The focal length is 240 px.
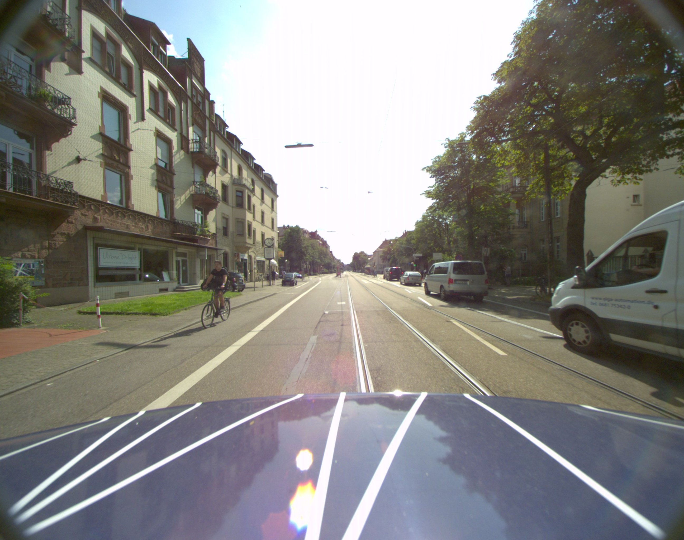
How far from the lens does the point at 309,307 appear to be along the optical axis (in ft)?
36.9

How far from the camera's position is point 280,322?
26.5ft

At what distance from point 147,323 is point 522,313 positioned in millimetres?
13127

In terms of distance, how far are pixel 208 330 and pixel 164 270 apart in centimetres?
1663

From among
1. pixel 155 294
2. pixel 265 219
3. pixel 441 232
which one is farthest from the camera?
pixel 441 232

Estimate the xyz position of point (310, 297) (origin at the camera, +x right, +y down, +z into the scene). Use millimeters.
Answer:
(-2112, 1588, 15337)

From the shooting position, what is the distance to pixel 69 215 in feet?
32.8

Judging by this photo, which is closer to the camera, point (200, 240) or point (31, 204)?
point (31, 204)

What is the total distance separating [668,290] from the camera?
3275 millimetres

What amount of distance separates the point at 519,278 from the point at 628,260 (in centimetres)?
2415

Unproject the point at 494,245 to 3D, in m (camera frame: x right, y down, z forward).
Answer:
(16.14, -2.90, 25.72)

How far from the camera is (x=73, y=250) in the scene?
35.7 ft

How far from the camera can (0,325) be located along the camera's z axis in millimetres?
6482

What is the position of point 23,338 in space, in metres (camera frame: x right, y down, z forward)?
(-7.96, 1.64, 5.99)

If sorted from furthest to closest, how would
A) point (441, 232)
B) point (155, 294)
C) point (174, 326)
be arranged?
point (441, 232) → point (155, 294) → point (174, 326)

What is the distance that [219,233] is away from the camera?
2345 centimetres

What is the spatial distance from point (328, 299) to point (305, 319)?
18.6 ft

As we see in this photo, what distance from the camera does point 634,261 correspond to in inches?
139

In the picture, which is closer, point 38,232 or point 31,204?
point 31,204

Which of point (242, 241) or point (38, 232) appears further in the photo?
point (242, 241)

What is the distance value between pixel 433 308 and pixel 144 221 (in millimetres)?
17254

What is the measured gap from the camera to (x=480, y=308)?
9.91m

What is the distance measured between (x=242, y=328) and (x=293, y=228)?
56076 millimetres
